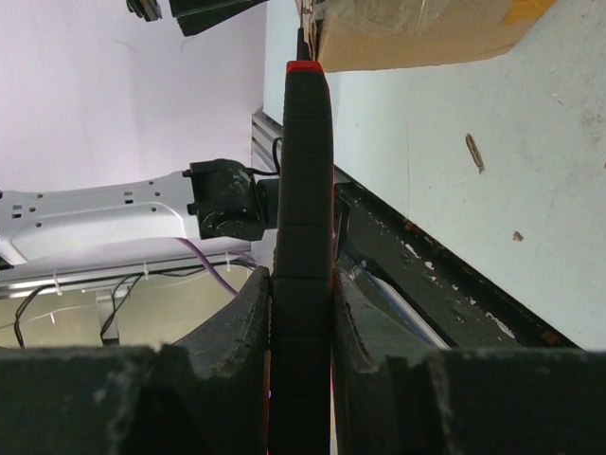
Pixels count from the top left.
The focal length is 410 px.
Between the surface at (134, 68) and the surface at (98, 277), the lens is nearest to the surface at (134, 68).
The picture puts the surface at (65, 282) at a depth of 30 inches.
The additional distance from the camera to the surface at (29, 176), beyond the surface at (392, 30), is 19 inches.
